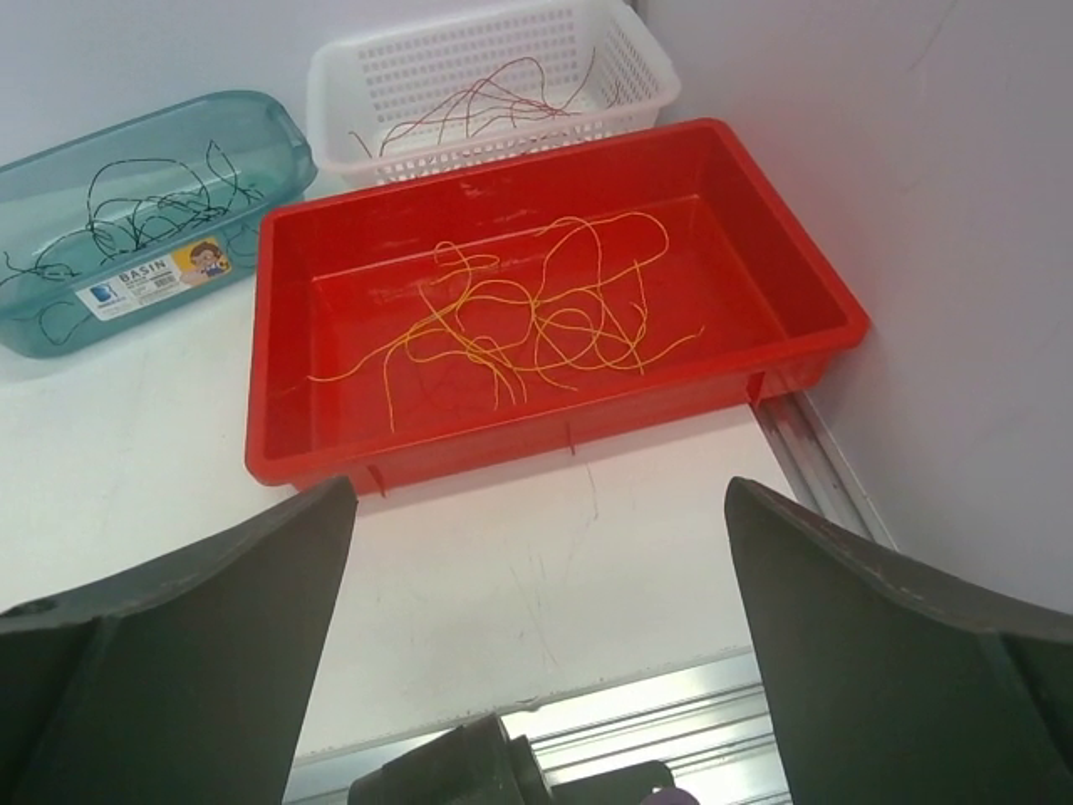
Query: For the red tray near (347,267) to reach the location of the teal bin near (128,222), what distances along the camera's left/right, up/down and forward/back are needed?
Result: 11.0 inches left / 2.9 inches up / 3.7 inches forward.
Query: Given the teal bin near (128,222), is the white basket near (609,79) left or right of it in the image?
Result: Right.
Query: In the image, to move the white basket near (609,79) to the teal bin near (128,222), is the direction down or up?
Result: Down.
